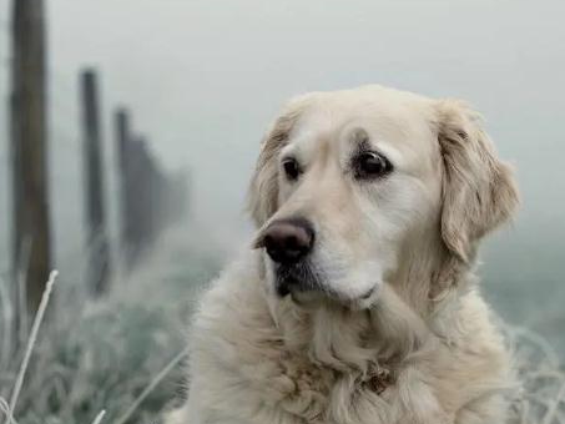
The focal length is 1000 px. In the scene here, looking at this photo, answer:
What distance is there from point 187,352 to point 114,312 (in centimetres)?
297

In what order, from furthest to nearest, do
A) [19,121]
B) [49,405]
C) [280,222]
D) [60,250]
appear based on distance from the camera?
[60,250] > [19,121] > [49,405] > [280,222]

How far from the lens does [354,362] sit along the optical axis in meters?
2.43

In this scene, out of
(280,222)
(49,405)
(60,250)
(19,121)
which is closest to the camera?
(280,222)

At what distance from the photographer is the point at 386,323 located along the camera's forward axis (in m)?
2.53

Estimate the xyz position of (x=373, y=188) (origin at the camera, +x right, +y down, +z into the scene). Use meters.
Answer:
(0.23, -0.06, 2.57)

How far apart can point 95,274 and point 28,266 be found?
2.61 metres

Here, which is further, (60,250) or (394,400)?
(60,250)

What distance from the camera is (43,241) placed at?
5.06 m

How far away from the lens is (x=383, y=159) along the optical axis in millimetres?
2584

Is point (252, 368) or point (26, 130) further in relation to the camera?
point (26, 130)

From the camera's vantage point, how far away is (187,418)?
8.42 feet

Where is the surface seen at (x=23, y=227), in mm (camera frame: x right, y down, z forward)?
(-1286, 79, 5015)

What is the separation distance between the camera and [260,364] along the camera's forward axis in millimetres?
2441

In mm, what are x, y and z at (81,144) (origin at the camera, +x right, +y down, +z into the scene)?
(-1541, -519, 7784)

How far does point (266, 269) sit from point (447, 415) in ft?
1.88

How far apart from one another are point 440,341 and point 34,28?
10.4 ft

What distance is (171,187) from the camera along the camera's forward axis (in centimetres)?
2084

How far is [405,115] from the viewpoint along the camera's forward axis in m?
2.67

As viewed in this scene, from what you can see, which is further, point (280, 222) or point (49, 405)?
point (49, 405)

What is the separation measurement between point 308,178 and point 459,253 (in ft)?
1.46

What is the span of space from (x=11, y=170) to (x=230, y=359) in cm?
290

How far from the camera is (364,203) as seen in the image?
252 cm
